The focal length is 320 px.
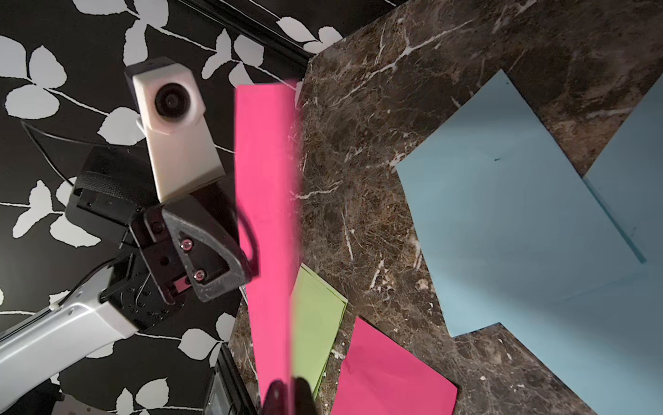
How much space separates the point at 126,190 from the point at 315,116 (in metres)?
0.492

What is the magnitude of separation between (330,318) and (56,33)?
2.331ft

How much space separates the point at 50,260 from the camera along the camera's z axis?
0.571 m

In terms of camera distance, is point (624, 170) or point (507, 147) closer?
point (624, 170)

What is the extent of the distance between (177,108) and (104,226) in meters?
0.123

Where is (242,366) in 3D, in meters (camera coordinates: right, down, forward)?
(-0.195, 0.320, 0.655)

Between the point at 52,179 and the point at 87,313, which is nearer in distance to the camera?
the point at 87,313

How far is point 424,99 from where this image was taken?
432 mm

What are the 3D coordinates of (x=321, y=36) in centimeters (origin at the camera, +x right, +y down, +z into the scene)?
(-2.8, -35.6, 71.1)

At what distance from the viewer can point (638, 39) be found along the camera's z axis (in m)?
0.273

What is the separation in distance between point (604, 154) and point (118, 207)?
370 millimetres

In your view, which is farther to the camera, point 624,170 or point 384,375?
point 384,375

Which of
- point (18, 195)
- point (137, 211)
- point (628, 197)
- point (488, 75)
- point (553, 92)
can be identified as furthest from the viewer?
point (18, 195)

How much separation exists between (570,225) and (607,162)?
0.157 ft

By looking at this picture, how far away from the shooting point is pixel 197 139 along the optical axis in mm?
185

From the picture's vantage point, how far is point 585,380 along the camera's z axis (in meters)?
0.243

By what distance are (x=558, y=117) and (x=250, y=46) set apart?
25.85 inches

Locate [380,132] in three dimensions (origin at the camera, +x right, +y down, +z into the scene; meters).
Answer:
(0.068, -0.103, 0.487)

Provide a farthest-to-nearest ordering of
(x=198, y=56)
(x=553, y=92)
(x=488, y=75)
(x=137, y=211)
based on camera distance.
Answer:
(x=198, y=56)
(x=488, y=75)
(x=553, y=92)
(x=137, y=211)

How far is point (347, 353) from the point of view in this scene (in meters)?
0.422

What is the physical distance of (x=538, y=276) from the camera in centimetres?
28.1

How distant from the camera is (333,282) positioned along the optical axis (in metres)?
0.487

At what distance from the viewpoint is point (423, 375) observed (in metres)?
0.332
